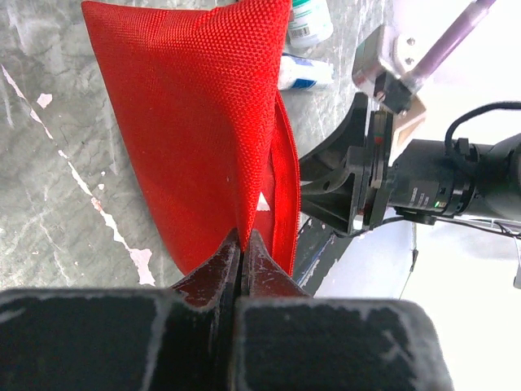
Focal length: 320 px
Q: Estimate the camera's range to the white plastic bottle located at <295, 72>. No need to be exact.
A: 0.31 m
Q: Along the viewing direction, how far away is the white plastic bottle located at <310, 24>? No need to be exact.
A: 0.31 m
